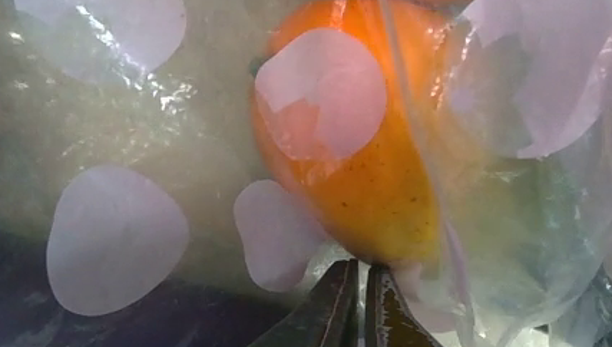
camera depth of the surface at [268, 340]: 96 mm
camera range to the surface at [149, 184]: 124 mm
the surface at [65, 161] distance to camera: 117 mm
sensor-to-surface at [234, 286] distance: 132 mm
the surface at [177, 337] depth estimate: 128 mm
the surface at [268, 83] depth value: 132 mm
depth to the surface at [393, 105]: 117 mm
